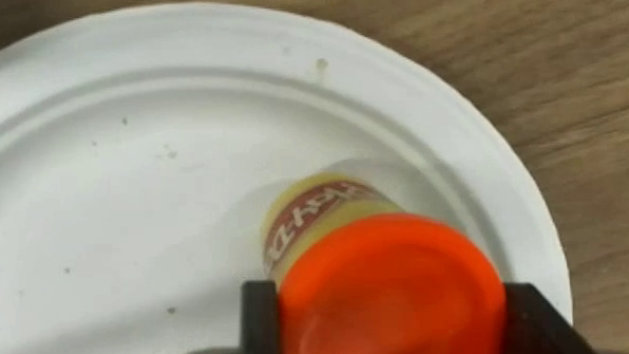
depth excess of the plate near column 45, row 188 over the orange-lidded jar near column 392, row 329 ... 5.3 cm.
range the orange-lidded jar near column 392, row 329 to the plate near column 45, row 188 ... 10.9 cm.
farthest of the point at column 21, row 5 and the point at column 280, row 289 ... The point at column 21, row 5.
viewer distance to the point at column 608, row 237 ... 24.9 cm.
